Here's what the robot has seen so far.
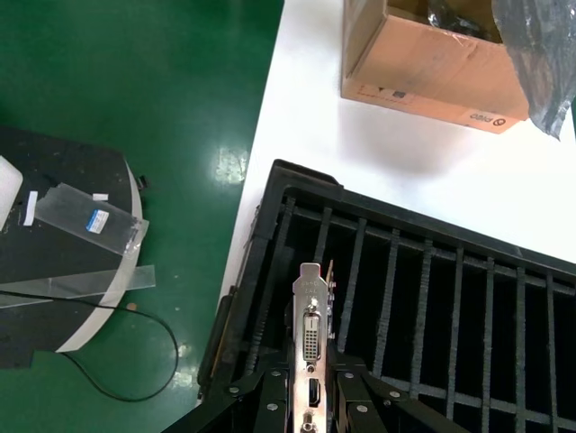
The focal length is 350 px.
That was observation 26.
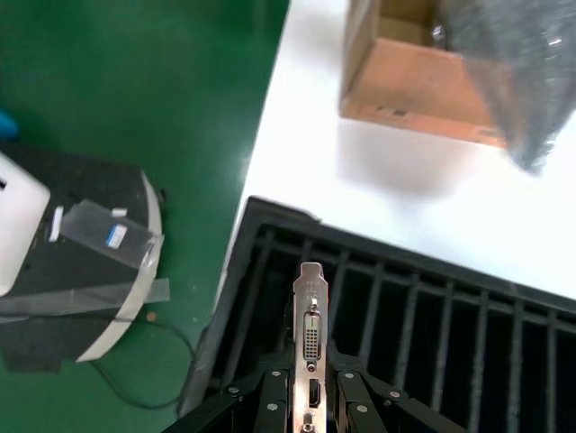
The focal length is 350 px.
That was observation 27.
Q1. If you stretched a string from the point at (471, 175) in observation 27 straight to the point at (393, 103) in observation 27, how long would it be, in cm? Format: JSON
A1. {"result_cm": 18.3}

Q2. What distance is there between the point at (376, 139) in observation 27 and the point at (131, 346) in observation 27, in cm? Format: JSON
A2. {"result_cm": 93.2}

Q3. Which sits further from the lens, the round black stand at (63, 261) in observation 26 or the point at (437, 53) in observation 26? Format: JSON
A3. {"result": "round black stand at (63, 261) in observation 26"}

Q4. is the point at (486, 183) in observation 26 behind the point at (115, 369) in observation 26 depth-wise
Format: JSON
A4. {"result": false}

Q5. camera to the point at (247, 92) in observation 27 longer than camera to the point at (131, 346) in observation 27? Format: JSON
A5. {"result": true}

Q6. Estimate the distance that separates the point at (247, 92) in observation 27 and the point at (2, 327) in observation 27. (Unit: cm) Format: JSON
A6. {"result_cm": 108.1}

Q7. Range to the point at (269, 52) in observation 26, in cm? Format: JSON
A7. {"result_cm": 147.2}

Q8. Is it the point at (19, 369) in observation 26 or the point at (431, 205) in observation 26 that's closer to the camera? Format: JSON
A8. {"result": "point at (431, 205) in observation 26"}

